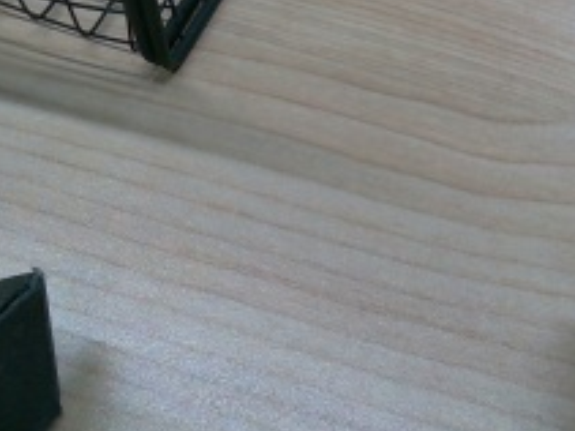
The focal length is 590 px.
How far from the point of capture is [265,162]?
4.70 inches

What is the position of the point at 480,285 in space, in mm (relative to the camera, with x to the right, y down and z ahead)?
(35, 13, 105)

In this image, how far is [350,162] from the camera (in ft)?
0.391

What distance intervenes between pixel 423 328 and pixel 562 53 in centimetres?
7.4

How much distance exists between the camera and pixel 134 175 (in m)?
0.118

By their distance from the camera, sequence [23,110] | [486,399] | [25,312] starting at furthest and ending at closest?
[23,110] → [486,399] → [25,312]

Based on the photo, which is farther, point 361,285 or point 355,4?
point 355,4

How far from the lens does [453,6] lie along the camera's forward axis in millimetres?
141

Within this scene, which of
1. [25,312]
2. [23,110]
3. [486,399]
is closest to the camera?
[25,312]

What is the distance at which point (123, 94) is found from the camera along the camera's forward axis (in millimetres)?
129

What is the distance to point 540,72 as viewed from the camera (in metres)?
0.131

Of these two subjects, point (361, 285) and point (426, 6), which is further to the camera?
point (426, 6)

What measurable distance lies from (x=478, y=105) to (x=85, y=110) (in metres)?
0.083

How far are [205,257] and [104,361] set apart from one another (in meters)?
0.025

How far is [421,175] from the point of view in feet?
0.385

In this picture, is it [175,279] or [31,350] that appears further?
[175,279]

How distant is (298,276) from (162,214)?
1.14 inches

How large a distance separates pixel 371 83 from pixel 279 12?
0.030m

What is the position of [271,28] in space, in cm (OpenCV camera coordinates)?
(-0.4, -4.2, 13.8)

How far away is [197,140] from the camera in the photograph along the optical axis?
0.402 ft

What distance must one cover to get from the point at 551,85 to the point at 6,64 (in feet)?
0.392

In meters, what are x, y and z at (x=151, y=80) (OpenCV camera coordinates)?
(-0.030, -0.029, 0.131)

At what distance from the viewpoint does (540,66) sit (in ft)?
0.432
